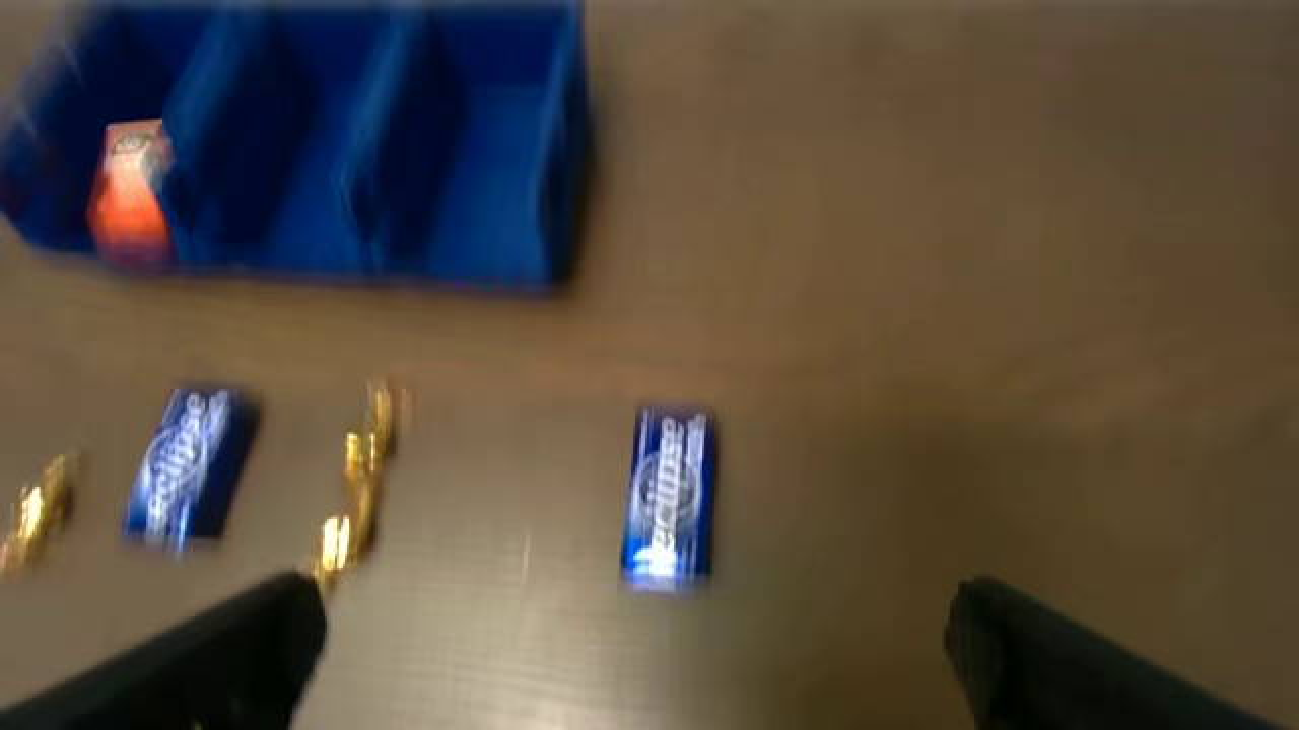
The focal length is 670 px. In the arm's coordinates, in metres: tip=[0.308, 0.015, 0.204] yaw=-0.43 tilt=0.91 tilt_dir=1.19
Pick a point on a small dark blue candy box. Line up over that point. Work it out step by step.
Small dark blue candy box: pixel (195, 455)
Going straight down, the gripper lands at: (676, 636)
Error right in the image ~ -0.235 m
Error up in the image ~ 0.075 m
Image right, in the arm's axes = (cos(yaw), sin(yaw)) = (cos(-0.43), sin(-0.43)) = (0.909, -0.417)
Image up, in the arm's axes = (-sin(yaw), cos(yaw)) = (0.417, 0.909)
Move = error right * image right + error up * image up = -0.235 * (0.909, -0.417) + 0.075 * (0.417, 0.909) = (-0.182, 0.166) m
Goal = tip + move = (0.308, 0.015) + (-0.182, 0.166) = (0.126, 0.181) m
Length of the move = sqrt((-0.182)**2 + 0.166**2) = 0.246 m
Already lined up (within 0.02 m)? 0.246 >= 0.02, so no
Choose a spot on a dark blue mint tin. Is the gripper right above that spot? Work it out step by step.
Dark blue mint tin: pixel (674, 459)
Going straight down, the gripper lands at: (676, 636)
Error right in the image ~ -0.001 m
Error up in the image ~ 0.076 m
Image right, in the arm's axes = (cos(yaw), sin(yaw)) = (cos(-0.43), sin(-0.43)) = (0.909, -0.417)
Image up, in the arm's axes = (-sin(yaw), cos(yaw)) = (0.417, 0.909)
Move = error right * image right + error up * image up = -0.001 * (0.909, -0.417) + 0.076 * (0.417, 0.909) = (0.031, 0.070) m
Goal = tip + move = (0.308, 0.015) + (0.031, 0.070) = (0.339, 0.085) m
Length of the move = sqrt(0.031**2 + 0.070**2) = 0.077 m
Lined up (within 0.02 m)? 0.077 >= 0.02, so no
